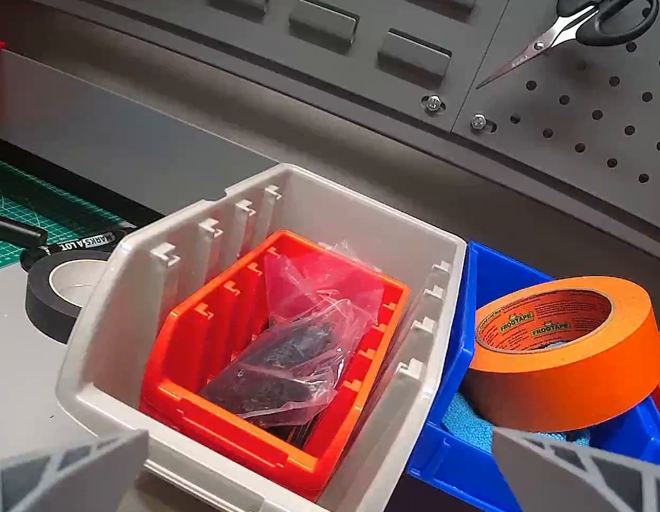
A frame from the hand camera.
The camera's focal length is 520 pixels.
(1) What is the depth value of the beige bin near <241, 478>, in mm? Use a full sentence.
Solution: In camera coordinates, the beige bin near <241, 478> has a depth of 205 mm.
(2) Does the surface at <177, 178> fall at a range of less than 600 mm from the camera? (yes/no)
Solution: Yes.
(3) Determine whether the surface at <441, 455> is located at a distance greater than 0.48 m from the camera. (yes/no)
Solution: No.
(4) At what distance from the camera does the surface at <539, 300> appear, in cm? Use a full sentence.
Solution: The depth of the surface at <539, 300> is 32.1 cm.
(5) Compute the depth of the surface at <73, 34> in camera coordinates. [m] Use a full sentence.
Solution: In camera coordinates, the surface at <73, 34> has a depth of 0.459 m.
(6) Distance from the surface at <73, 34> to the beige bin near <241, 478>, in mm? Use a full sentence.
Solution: Measured in 3D, the distance from the beige bin near <241, 478> to the surface at <73, 34> is 441 mm.
